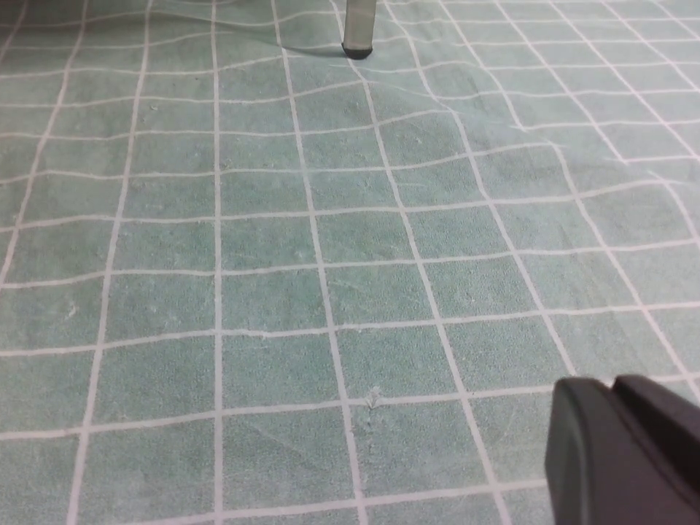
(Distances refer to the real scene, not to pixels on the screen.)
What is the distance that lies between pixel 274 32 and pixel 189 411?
1.065ft

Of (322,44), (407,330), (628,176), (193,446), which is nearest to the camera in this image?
(193,446)

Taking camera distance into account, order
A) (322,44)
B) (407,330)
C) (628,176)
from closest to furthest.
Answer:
1. (407,330)
2. (628,176)
3. (322,44)

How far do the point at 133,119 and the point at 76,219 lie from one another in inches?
3.59

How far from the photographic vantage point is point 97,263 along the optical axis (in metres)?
0.304

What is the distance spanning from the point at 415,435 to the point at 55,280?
17.4cm

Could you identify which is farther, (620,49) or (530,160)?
(620,49)

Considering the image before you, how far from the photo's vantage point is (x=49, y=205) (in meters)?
0.331

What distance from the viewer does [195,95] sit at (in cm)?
41.5

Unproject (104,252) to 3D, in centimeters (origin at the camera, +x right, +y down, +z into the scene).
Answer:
(-11.6, -0.5, 31.0)

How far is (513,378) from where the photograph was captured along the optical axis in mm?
272

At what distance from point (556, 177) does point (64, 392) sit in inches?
10.83

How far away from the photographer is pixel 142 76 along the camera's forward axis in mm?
427

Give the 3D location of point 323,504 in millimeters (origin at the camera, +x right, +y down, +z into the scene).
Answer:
(-9, 83, 227)

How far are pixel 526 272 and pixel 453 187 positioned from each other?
7.0 cm

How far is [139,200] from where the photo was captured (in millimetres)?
339

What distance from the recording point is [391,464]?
240 mm

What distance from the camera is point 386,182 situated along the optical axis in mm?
363

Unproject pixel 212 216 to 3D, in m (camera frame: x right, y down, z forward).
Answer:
(-0.070, -0.024, 0.334)

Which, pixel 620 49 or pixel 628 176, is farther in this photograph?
pixel 620 49

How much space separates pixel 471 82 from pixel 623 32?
0.506 feet

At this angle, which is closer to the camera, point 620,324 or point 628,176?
point 620,324

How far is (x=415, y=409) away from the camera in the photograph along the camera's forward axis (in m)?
0.258
